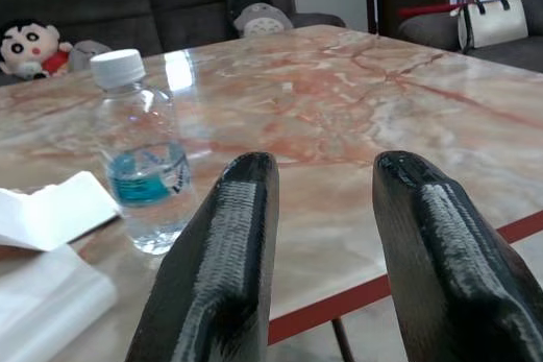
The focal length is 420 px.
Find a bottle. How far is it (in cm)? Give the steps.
Position in the image: (148, 172)
Edge pixels: (103, 161), (178, 141)
Apparent span = √((178 − 103)² + (161 − 141)²) = 78 px
True span ≈ 4.6 cm
Distance from the camera = focal length × true span / apparent span = 420 × 4.6 / 78 = 24.8 cm
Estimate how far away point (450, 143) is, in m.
0.375
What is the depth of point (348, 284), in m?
0.238
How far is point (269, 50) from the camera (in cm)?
82.8
